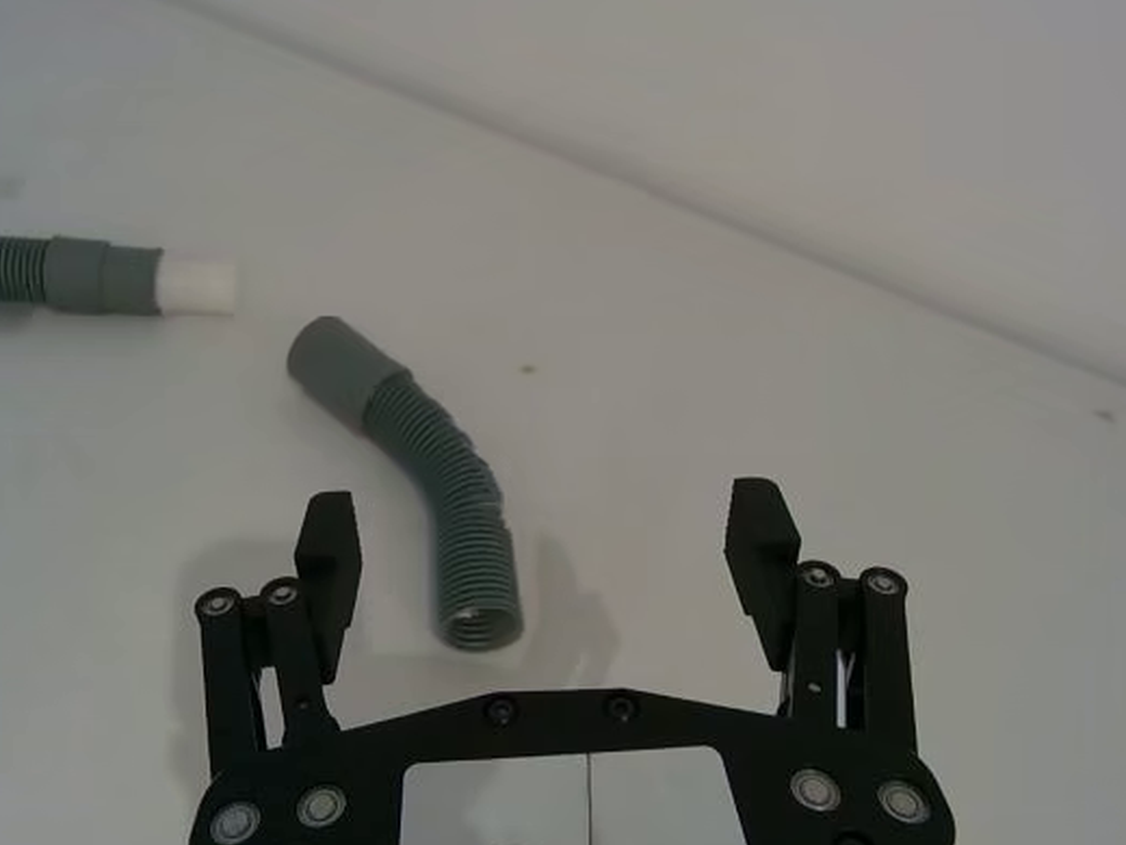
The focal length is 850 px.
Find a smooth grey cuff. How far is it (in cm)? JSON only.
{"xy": [87, 276], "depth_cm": 28.9}
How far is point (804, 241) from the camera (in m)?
0.405
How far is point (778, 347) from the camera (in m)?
0.355
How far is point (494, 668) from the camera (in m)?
0.242
